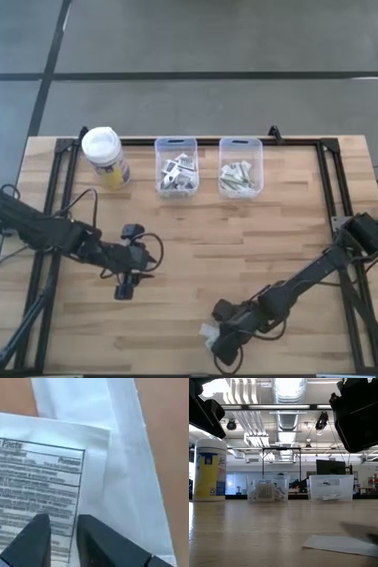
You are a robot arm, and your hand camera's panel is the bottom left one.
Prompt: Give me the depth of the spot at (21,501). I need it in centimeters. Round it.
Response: 11 centimeters.

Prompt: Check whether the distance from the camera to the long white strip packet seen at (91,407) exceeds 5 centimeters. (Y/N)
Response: Y.

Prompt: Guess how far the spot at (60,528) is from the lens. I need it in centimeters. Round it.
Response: 11 centimeters.

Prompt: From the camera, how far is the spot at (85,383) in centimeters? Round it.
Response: 10 centimeters.

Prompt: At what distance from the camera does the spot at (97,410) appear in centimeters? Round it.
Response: 10 centimeters.

